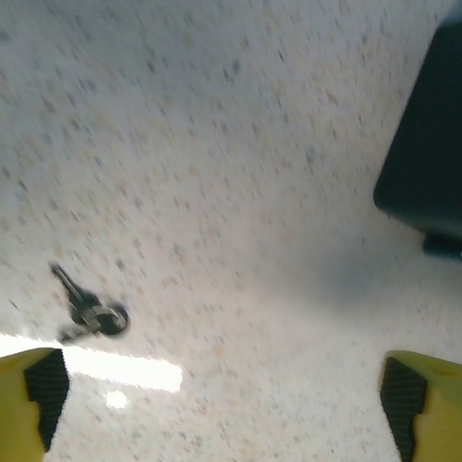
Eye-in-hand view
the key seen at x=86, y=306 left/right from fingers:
left 5.9 cm
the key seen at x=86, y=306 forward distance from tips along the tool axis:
6.1 cm
